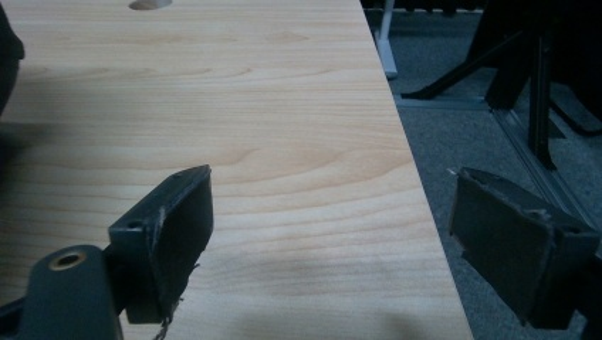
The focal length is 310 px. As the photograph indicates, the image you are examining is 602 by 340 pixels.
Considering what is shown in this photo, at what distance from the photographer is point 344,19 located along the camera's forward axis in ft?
1.054

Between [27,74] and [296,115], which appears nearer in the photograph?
[296,115]

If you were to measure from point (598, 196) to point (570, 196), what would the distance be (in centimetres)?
8.0

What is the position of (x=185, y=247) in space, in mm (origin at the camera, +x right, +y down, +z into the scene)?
(-29, 20, 79)

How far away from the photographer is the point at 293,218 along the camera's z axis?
0.478 feet

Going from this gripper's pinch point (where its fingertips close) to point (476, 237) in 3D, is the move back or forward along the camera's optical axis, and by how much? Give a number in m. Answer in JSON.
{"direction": "back", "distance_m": 0.028}

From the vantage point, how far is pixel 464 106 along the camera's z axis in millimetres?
1236

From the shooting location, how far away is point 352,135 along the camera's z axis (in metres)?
0.188

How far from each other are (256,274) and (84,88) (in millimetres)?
205

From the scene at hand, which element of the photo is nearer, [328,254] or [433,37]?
[328,254]

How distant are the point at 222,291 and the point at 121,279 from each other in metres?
0.063

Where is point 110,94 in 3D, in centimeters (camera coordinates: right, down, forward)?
(-13.9, -5.6, 22.4)

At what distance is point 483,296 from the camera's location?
0.730 metres

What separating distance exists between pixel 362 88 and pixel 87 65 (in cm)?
22.8

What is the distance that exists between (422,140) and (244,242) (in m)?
1.074

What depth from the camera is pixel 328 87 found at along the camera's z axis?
0.743 feet

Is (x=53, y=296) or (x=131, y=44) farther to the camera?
(x=131, y=44)

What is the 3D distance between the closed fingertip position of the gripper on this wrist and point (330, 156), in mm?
66

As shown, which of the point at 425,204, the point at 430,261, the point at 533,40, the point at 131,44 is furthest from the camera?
the point at 533,40

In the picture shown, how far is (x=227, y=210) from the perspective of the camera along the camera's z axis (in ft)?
0.491

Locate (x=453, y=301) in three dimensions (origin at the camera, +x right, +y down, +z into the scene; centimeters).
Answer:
(5.9, 5.0, 11.8)

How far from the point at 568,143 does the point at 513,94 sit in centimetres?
25.2

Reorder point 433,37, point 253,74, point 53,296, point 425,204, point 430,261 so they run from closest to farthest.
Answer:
1. point 53,296
2. point 430,261
3. point 425,204
4. point 253,74
5. point 433,37

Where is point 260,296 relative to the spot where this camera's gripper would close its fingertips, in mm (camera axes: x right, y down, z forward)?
(-24, 41, 8)

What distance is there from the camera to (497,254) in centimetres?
7.7

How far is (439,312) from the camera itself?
116 millimetres

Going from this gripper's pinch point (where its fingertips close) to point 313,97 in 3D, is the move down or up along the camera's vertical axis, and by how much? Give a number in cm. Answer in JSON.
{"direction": "up", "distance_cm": 6.1}
